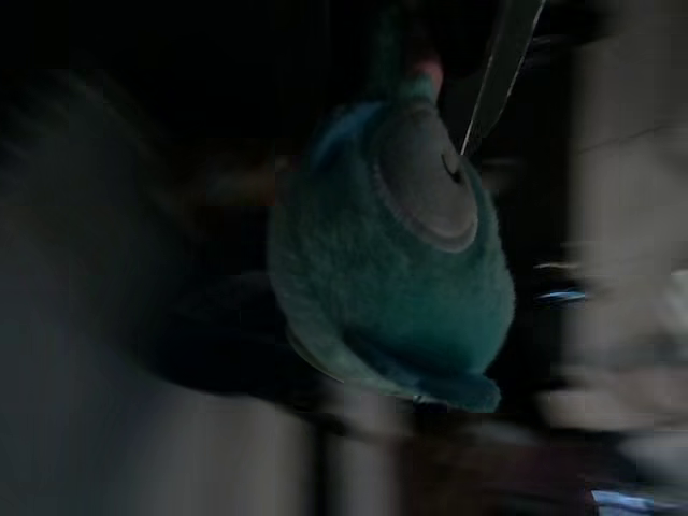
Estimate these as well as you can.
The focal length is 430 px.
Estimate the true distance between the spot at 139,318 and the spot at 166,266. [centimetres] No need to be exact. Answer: Estimated: 12 centimetres.
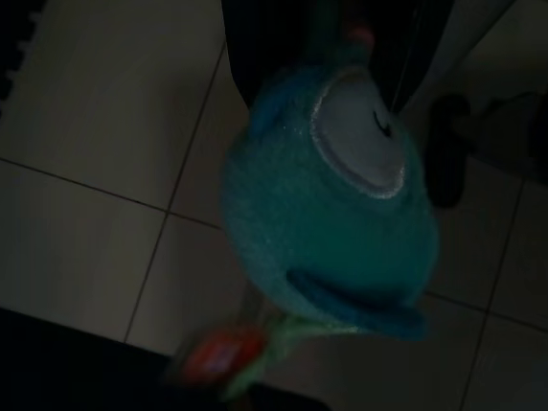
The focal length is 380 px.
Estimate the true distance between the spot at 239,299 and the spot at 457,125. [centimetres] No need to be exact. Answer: Estimated: 48 centimetres.
